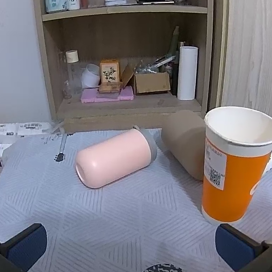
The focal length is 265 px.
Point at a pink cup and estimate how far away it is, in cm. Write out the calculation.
Position in the image: (116, 163)
Edges: (77, 175), (153, 140)
Span in the image = sqrt((153 - 77)^2 + (175 - 140)^2) = 84 px
Actual span: about 12.3 cm
Depth = focal length * actual span / span in the image = 265 * 12.3 / 84 = 38.8 cm
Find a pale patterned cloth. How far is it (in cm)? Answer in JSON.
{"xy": [110, 222], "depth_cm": 33.3}
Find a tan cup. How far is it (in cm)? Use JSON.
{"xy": [183, 149], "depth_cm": 38.0}
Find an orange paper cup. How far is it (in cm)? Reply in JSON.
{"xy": [233, 168], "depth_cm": 25.4}
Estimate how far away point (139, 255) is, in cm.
29.1
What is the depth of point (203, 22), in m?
0.670
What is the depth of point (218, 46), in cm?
66.1
